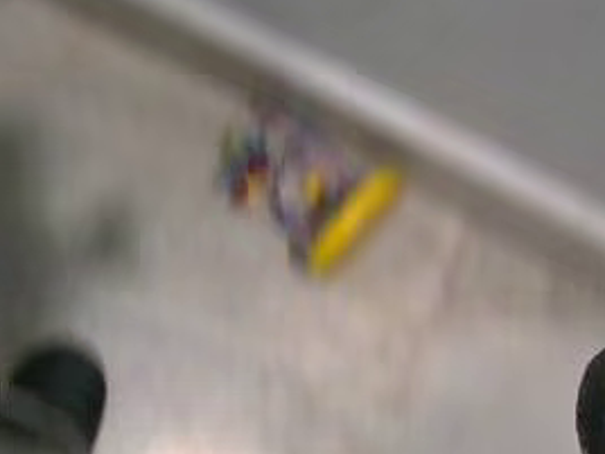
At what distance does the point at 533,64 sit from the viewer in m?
0.510

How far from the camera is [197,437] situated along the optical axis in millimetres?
669

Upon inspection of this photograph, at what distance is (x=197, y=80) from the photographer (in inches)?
27.75

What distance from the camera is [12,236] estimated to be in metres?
0.661

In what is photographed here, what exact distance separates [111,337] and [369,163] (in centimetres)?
23.2

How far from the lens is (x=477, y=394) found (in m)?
0.731

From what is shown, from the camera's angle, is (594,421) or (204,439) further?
(204,439)

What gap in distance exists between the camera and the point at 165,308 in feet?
2.224

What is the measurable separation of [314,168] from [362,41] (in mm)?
165

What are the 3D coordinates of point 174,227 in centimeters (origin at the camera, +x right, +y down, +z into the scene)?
(-9.7, 0.0, 68.9)

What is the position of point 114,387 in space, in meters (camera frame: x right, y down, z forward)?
(-0.139, 0.118, 0.660)

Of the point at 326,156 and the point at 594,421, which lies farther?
the point at 326,156

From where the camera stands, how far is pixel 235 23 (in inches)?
24.14

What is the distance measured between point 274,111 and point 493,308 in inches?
9.25

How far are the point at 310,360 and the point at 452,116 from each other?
0.215 metres

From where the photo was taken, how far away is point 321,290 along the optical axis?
2.331ft

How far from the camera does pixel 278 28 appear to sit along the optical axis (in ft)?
1.941

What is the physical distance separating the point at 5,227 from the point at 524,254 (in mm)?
409

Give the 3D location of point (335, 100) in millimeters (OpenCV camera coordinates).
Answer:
(21, -84, 634)

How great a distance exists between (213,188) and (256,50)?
122mm
